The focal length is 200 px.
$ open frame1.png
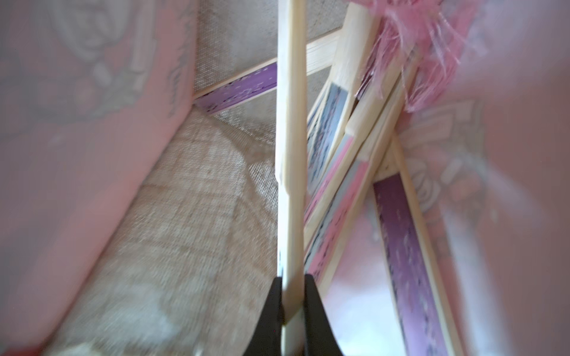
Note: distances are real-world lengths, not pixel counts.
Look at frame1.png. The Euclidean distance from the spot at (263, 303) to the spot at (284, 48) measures 6 inches.
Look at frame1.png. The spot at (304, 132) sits 3 inches from the camera.
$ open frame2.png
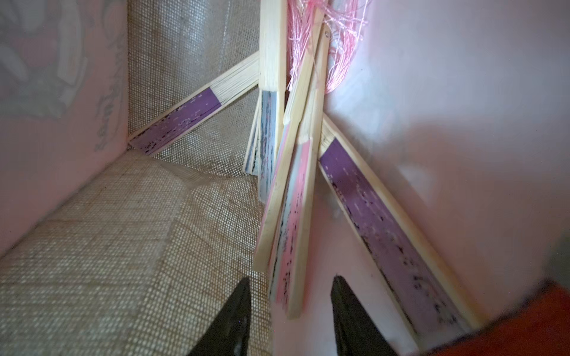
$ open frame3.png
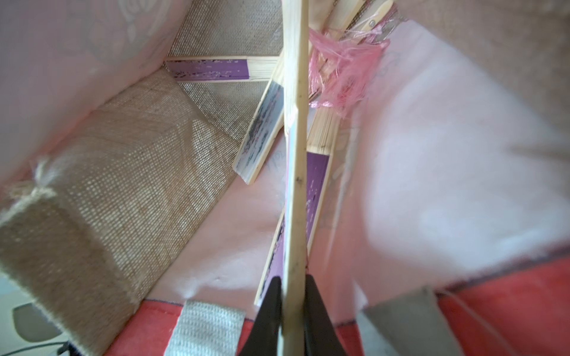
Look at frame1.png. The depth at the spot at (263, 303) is 6 inches.
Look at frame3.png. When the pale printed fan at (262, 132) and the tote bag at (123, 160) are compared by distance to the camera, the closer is the tote bag.
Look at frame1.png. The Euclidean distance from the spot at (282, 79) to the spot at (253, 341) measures 3 inches.
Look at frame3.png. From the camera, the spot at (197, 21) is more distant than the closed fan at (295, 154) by 4 inches.
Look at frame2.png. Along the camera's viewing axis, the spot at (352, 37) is 6 inches out.
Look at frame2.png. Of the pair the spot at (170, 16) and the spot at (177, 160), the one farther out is the spot at (177, 160).
